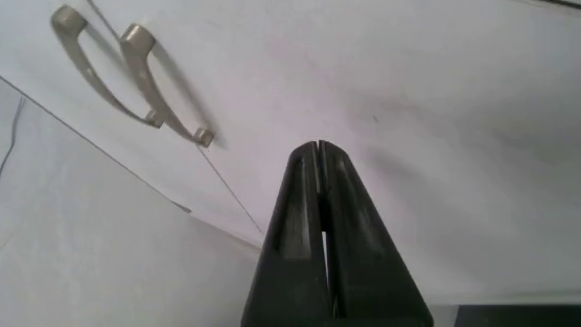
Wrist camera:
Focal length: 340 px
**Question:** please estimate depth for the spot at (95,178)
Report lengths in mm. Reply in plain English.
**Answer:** The spot at (95,178) has a depth from the camera of 1034 mm.

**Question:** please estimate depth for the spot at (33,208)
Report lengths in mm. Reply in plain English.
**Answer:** The spot at (33,208) has a depth from the camera of 1023 mm.

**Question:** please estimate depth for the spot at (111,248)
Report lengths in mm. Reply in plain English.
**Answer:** The spot at (111,248) has a depth from the camera of 942 mm.

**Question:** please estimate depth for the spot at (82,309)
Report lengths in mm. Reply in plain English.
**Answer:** The spot at (82,309) has a depth from the camera of 898 mm.

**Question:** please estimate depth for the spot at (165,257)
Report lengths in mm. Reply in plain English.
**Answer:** The spot at (165,257) has a depth from the camera of 912 mm.

